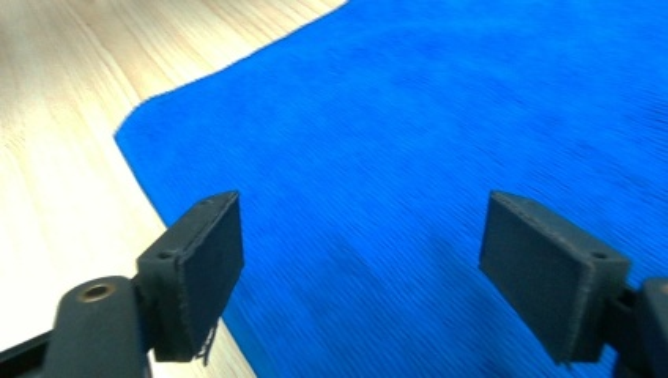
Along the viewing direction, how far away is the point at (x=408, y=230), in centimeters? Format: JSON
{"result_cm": 13.0}
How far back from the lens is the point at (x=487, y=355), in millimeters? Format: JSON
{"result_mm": 107}
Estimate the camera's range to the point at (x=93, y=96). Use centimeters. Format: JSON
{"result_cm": 18.9}
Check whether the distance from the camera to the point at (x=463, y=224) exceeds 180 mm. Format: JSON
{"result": false}
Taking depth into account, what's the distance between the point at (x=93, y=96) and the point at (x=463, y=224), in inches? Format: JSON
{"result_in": 8.0}
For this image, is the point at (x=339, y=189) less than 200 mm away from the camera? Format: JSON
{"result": true}
